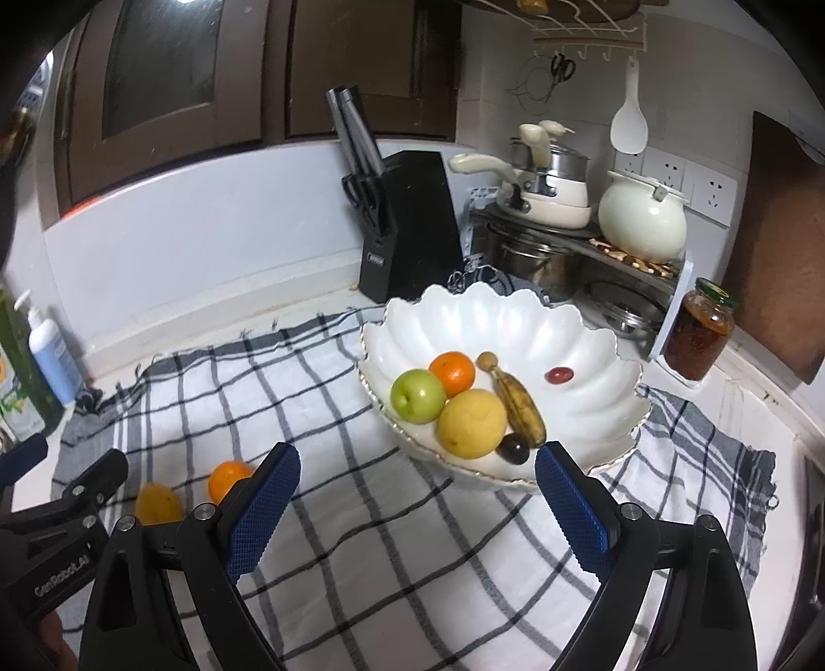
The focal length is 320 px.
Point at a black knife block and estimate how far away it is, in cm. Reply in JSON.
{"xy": [408, 227], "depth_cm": 41.3}
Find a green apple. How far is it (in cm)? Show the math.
Position in the image: (416, 396)
Endpoints: (407, 421), (428, 371)
Apparent span = sqrt((428 - 407)**2 + (421 - 371)**2) = 54 px
Actual span ~ 4.7 cm
Distance from the camera = focal length * actual span / apparent span = 320 * 4.7 / 54 = 27.9 cm
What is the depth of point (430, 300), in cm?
37.8
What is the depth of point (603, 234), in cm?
43.1
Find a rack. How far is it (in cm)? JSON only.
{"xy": [623, 262], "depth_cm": 37.3}
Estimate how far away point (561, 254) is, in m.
0.46
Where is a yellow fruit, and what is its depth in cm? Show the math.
Position in the image: (471, 424)
Endpoints: (444, 406), (501, 441)
Apparent span = sqrt((501 - 444)**2 + (441 - 406)**2) = 67 px
Actual span ~ 5.3 cm
Distance from the camera = focal length * actual span / apparent span = 320 * 5.3 / 67 = 25.3 cm
